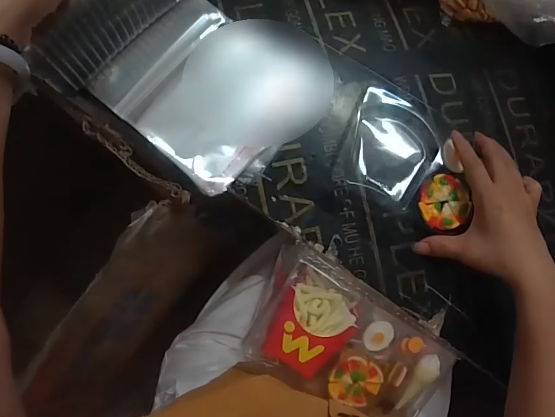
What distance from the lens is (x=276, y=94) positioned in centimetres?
41.1

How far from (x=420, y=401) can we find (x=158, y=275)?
0.332 m

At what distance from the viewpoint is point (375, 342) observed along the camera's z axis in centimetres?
38.3

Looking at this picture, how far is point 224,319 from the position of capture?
0.480 meters

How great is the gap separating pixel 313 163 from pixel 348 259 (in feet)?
0.325

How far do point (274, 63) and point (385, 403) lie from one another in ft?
1.226

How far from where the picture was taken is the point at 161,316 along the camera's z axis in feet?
1.754

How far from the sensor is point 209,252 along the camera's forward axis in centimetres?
53.3

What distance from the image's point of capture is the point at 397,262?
1.280ft

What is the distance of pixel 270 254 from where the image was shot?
48.9 centimetres

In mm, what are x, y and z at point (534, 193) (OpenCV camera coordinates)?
(255, -21, 344)

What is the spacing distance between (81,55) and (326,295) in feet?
1.144

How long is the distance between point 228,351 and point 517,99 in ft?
1.523

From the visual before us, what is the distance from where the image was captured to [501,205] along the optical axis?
334mm

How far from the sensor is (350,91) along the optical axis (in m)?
0.416

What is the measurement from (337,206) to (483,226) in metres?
0.145

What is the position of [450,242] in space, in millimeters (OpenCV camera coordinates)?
(165, 29, 360)

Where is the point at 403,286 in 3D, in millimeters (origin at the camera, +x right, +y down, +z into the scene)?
(127, 75, 386)
